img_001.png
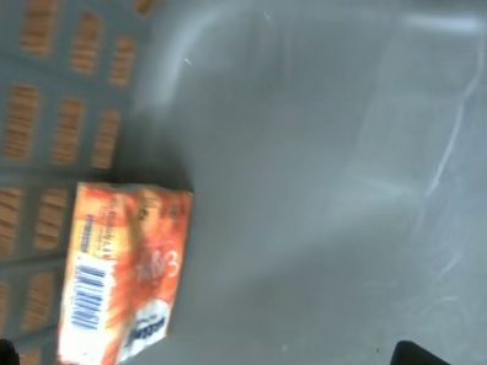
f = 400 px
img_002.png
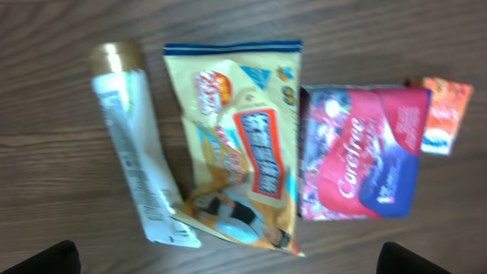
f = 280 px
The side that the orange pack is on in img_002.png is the right.
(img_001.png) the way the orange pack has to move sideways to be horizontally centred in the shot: right.
